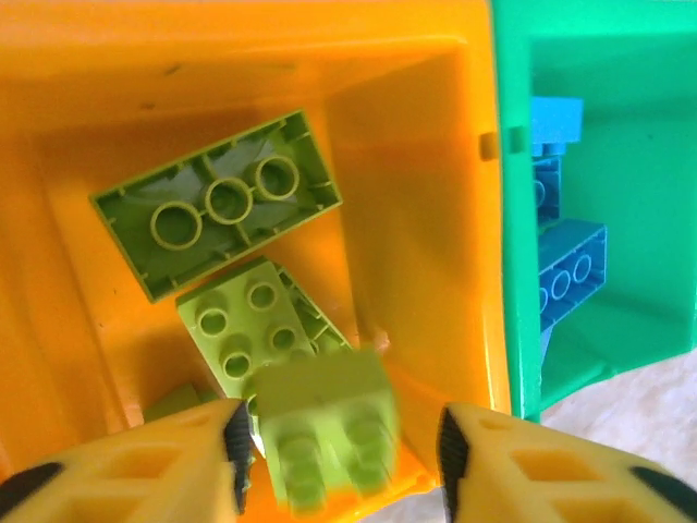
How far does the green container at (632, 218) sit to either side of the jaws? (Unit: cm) 12.8 cm to the right.
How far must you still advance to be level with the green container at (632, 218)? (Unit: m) Estimated 0.110 m.
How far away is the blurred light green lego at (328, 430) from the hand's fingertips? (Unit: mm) Roughly 5 mm.
